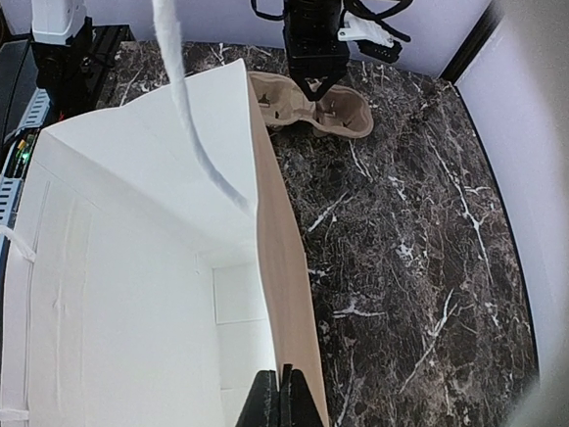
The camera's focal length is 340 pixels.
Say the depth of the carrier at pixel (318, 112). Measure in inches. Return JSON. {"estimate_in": 19.5}
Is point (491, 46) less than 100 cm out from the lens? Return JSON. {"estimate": true}
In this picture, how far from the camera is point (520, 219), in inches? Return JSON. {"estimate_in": 20.4}
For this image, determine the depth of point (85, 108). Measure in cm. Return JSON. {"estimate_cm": 43.7}
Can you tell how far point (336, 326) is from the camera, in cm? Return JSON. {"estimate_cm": 38.5}
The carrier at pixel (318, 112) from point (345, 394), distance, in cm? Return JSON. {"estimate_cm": 39.3}
